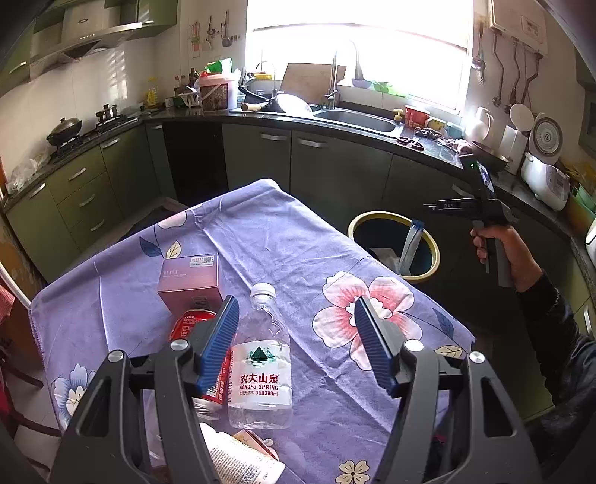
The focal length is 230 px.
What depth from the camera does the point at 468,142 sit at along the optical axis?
2.519ft

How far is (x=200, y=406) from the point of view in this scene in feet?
0.52

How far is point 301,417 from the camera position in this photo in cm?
20.3

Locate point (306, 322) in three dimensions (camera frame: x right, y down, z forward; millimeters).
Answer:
(14, 106, 298)

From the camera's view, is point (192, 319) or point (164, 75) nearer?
point (192, 319)

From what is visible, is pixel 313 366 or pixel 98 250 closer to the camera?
pixel 313 366

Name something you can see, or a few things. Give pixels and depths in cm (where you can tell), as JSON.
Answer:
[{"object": "pink carton", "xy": [188, 285], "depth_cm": 23.9}, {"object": "white bottle", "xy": [238, 459]}, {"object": "clear plastic water bottle", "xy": [260, 357]}, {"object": "flat white-and-blue tube", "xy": [409, 244]}, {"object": "red drink can", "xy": [190, 322]}]

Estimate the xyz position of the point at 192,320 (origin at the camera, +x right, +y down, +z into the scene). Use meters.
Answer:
(-0.114, 0.084, 0.224)

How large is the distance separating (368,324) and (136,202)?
6.466ft

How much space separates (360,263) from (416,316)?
13.3 cm

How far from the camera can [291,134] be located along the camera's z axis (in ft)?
2.80

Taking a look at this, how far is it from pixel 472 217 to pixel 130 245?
604 millimetres

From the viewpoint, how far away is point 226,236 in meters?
0.42

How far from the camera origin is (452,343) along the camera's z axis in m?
0.26

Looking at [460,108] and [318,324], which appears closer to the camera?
[318,324]

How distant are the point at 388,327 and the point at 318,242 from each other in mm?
327

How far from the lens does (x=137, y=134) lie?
4.151 feet

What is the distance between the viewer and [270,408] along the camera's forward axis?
0.17 m
